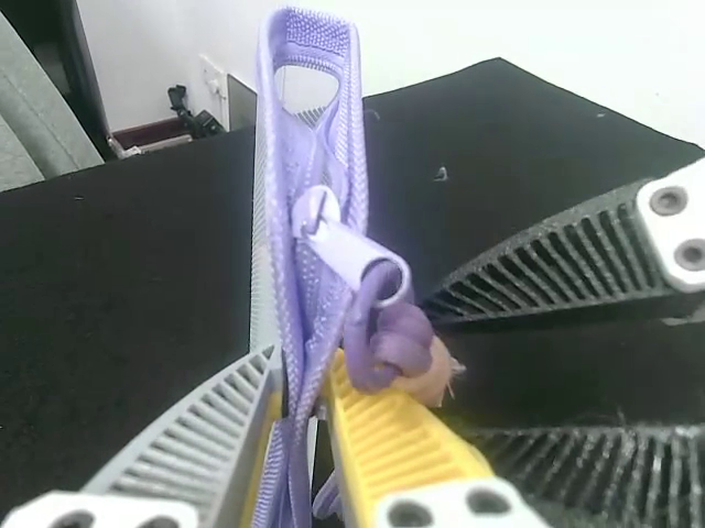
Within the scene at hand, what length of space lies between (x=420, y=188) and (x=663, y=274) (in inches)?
15.31

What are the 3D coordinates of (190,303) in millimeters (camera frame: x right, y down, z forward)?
(-109, 33, 363)

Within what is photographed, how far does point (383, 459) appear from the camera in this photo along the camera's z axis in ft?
0.290

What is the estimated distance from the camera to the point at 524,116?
0.598m

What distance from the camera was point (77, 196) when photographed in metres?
0.450

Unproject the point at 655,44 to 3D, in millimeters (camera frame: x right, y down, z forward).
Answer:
(339, -229, 539)

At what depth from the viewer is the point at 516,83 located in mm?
667

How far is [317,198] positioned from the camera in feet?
0.380

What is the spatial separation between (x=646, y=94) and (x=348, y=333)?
60.7 cm

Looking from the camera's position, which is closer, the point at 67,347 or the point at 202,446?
the point at 202,446

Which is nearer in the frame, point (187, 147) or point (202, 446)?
point (202, 446)

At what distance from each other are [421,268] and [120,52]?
1410 millimetres

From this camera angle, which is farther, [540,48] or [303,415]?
[540,48]

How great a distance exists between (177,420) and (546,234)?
0.286 ft

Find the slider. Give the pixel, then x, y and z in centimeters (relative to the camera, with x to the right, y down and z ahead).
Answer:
(320, 215), at (-0.5, -1.0, 11.4)

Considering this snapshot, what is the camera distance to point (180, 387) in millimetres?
311

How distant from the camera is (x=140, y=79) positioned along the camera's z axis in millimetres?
1531

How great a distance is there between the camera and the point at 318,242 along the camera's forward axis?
4.36 inches
